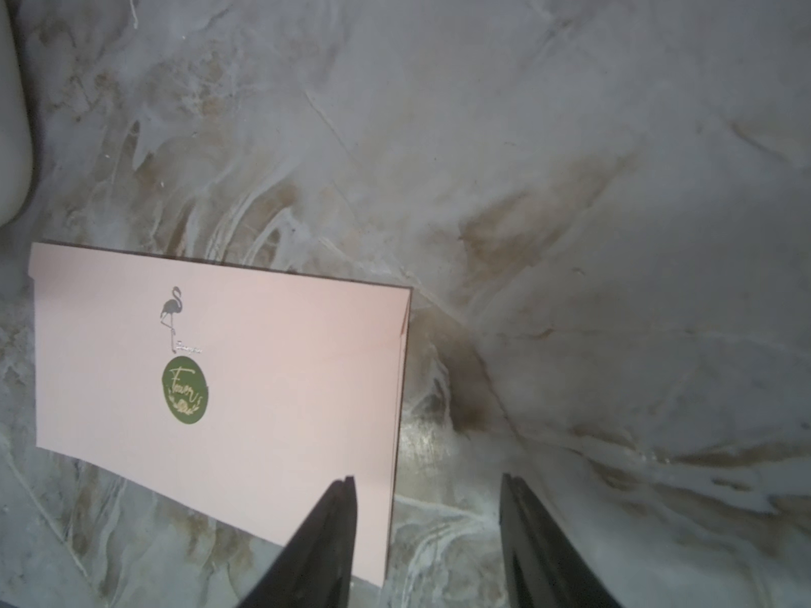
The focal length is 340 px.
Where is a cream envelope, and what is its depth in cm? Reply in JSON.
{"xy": [234, 427], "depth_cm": 15.2}
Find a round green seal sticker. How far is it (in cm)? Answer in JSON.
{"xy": [183, 381], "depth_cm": 16.0}
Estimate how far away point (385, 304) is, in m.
0.12
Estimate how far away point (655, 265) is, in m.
0.10
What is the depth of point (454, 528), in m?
0.12
